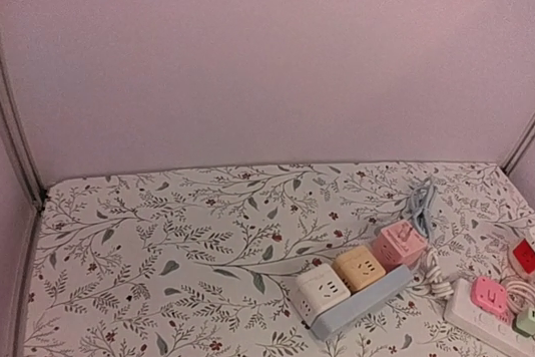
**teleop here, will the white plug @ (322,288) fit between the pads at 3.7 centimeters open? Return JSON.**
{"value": false}

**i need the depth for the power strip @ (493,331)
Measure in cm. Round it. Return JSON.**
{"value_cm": 45}

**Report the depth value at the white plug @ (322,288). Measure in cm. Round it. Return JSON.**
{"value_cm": 43}

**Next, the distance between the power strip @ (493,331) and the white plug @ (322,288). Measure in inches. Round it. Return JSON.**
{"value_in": 12}

